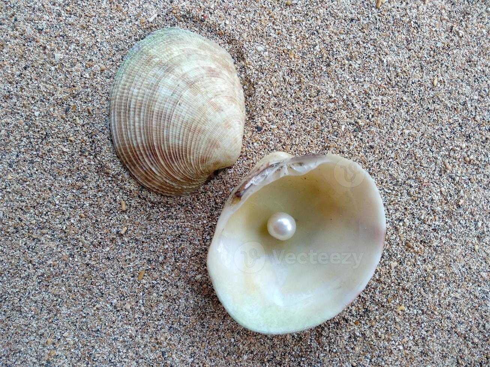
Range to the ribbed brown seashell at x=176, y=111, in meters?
around 0.107 m
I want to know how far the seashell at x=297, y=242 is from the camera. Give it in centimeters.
around 11.5 cm
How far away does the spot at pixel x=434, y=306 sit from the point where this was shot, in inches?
around 4.6 in
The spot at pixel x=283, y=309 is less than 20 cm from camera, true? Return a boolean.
true
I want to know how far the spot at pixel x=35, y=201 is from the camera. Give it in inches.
around 4.4 in
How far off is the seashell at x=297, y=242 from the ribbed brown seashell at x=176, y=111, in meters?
around 0.047 m
